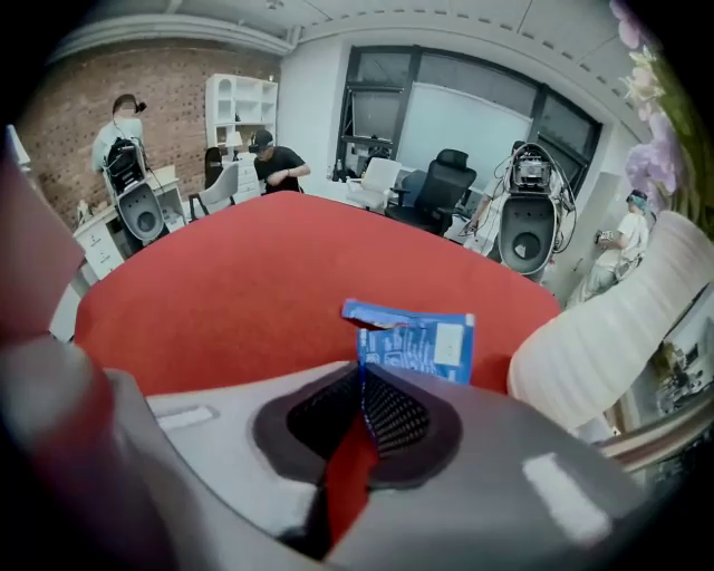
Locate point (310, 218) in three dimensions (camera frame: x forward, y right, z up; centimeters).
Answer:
(33.2, -10.2, 13.1)

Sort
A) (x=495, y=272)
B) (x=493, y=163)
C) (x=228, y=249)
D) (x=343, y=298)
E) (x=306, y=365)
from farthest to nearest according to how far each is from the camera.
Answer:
(x=493, y=163)
(x=495, y=272)
(x=228, y=249)
(x=343, y=298)
(x=306, y=365)

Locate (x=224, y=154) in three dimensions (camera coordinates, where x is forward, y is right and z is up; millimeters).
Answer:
(1479, -1695, 1594)

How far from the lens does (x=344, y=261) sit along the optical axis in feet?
0.769

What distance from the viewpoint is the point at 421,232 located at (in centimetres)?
35.4

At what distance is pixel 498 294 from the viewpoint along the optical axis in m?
0.230

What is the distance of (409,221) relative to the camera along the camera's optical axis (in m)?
1.394

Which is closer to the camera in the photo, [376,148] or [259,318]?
[259,318]

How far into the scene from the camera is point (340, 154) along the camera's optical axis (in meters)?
2.399

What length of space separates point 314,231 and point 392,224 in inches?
6.82

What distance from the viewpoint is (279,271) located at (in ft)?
0.661

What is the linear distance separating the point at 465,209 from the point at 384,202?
1338 millimetres

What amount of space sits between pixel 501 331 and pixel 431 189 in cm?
177.3

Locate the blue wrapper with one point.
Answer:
[420,341]

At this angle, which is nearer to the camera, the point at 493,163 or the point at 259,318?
the point at 259,318

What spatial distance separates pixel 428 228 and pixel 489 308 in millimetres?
1334

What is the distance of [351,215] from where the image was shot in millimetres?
367

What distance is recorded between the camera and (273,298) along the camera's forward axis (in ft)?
0.557
